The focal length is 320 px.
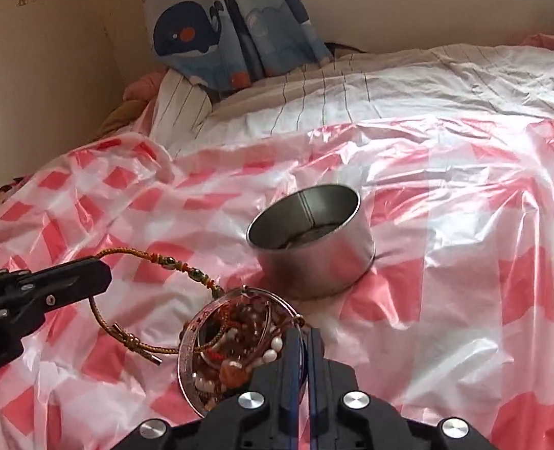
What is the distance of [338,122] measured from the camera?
22.73 inches

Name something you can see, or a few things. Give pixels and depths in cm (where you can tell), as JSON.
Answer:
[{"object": "round metal tin", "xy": [312, 247], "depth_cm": 21.8}, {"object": "thin silver bangle", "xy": [273, 296]}, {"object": "braided orange-and-green cord bracelet", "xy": [169, 261]}]

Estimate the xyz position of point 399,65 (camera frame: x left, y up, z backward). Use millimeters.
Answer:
(-330, 462, -765)

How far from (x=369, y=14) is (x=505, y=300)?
1.049 meters

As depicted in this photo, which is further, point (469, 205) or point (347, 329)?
point (469, 205)

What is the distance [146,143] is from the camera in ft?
2.119

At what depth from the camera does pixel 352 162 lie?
1.285ft

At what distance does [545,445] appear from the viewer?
0.085 metres

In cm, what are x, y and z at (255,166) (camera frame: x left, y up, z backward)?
(3.3, 8.9, -48.1)

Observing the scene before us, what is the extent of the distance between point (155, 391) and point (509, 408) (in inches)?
9.32

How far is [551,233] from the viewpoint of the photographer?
175 mm

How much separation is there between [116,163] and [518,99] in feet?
2.768

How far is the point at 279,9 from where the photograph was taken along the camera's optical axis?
0.849 meters

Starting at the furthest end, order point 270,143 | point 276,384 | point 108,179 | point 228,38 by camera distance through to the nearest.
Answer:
point 228,38
point 108,179
point 270,143
point 276,384

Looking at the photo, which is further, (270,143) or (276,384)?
(270,143)

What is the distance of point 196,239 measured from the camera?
33.5 cm

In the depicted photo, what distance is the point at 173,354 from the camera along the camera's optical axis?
229 millimetres

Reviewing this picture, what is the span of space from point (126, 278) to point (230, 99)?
2.373 ft
